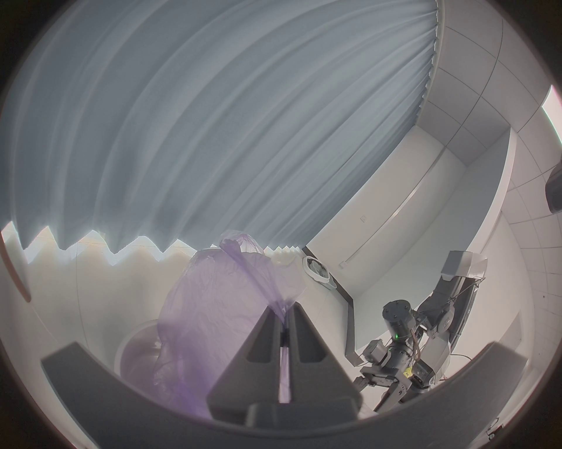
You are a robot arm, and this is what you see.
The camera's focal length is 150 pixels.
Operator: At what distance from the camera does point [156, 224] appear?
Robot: Maybe 50.5 cm.
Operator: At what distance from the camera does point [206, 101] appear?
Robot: Maybe 31.9 cm.
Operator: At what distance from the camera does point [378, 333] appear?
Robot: Maybe 82.0 cm.
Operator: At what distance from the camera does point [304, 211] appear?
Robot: Maybe 121.5 cm.
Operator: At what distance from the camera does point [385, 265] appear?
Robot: Maybe 169.8 cm.
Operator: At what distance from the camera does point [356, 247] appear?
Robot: Maybe 186.7 cm.
